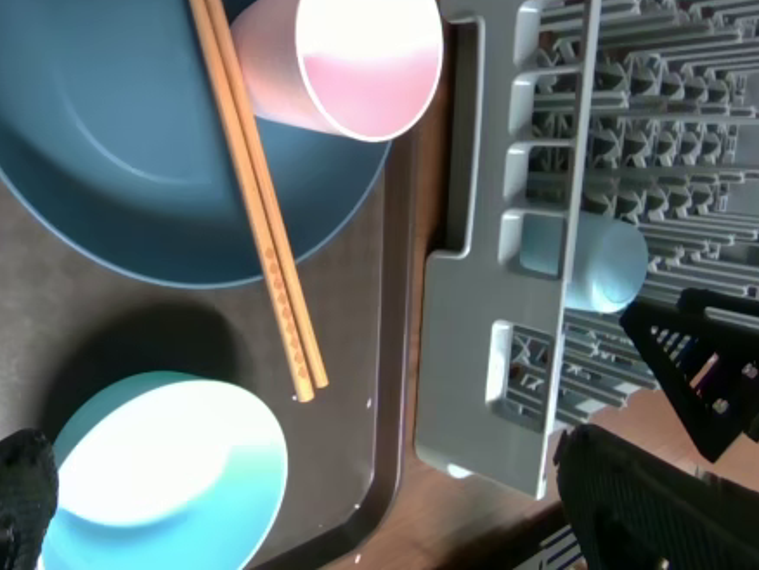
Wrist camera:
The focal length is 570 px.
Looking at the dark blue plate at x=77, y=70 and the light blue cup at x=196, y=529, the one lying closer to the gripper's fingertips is the dark blue plate.
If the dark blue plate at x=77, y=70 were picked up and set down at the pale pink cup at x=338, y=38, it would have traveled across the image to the right.
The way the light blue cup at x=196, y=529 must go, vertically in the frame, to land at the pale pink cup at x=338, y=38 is up.
